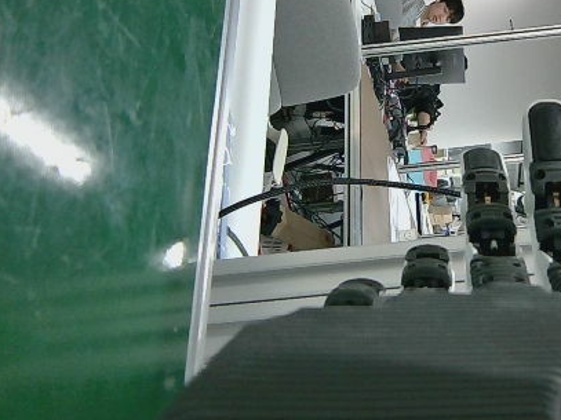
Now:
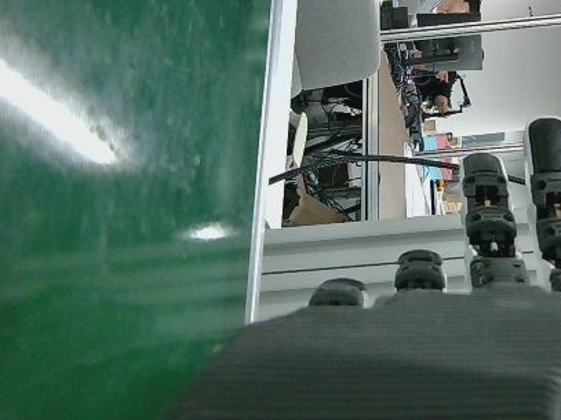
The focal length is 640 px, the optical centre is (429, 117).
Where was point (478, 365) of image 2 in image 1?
on the gripper
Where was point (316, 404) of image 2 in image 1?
on the gripper
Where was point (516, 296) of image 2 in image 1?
on the gripper
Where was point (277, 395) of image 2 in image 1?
on the gripper
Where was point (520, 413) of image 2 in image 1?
on the gripper
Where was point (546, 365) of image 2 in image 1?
on the gripper
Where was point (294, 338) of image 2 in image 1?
on the gripper
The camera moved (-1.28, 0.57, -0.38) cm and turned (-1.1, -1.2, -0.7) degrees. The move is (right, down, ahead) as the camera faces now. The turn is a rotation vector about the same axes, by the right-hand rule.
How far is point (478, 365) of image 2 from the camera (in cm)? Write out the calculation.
Same point in image 1: it moves with the camera, so can't triangulate
Depth by eye: about 11.6 cm
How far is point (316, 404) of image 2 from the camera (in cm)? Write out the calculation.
Same point in image 1: it moves with the camera, so can't triangulate
Depth by eye: about 11.1 cm
